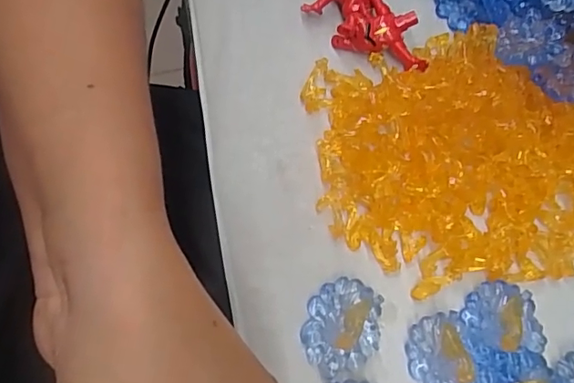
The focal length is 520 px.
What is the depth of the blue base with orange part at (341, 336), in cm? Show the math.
Edge pixels: (341, 277), (341, 380)
Physical span ~ 4.1 cm
Span in pixels = 380 - 277 = 103 px
Depth = focal length * physical span / span in pixels = 520 * 4.1 / 103 = 20.7 cm
